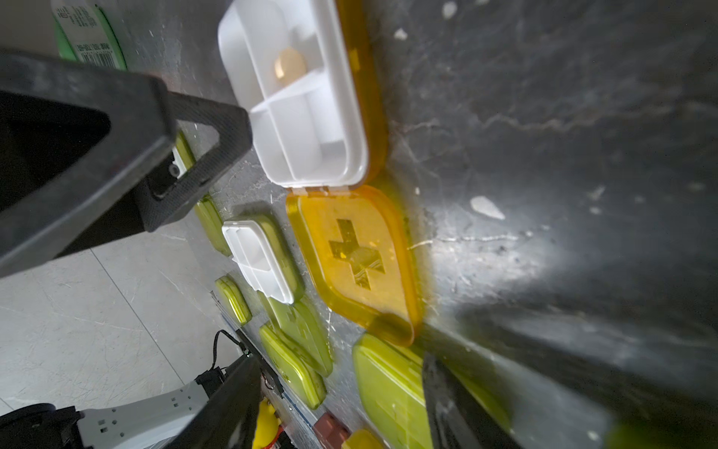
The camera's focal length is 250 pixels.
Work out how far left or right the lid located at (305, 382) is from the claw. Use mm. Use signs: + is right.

-43

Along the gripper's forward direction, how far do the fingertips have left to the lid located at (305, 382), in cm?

10.1

